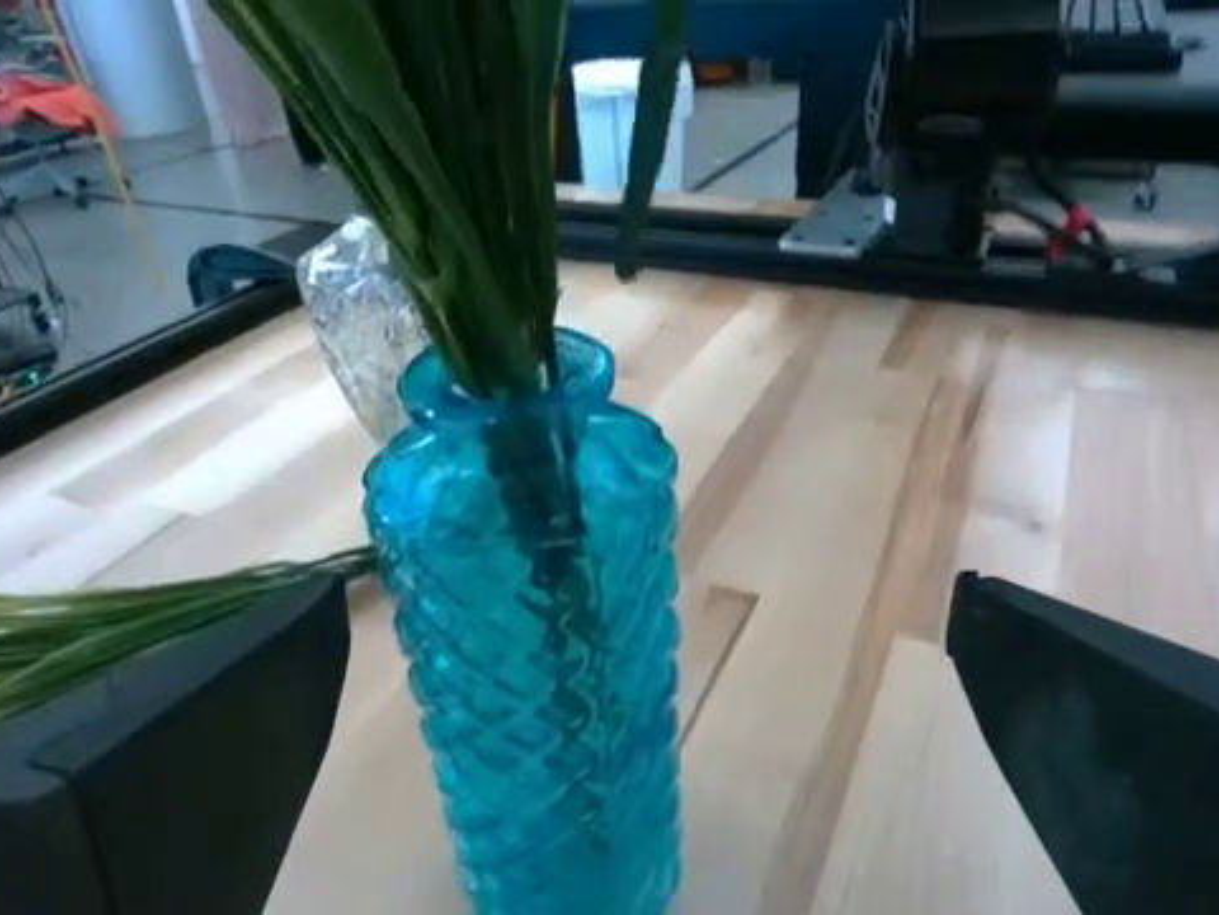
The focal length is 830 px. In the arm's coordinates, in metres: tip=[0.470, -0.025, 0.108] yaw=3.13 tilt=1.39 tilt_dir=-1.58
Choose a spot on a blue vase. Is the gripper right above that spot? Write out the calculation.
Blue vase: at (521, 634)
Going straight down, the gripper lands: below the picture
Error right in the picture ≈ -0.020 m
Error up in the picture ≈ 0.019 m
Picture right, in the arm's axes = (cos(yaw), sin(yaw)) = (cos(3.13), sin(3.13)) = (-1.000, 0.012)
Picture up, in the arm's axes = (-sin(yaw), cos(yaw)) = (-0.012, -1.000)
Move = error right · picture right + error up · picture up = -0.020 · (-1.000, 0.012) + 0.019 · (-0.012, -1.000) = (0.020, -0.019) m
Goal = tip + move = (0.470, -0.025) + (0.020, -0.019) = (0.490, -0.044) m
Distance to move = √(0.020² + (-0.019)²) = 0.028 m
Lined up (within 0.02 m)? 0.028 ≥ 0.02, so no
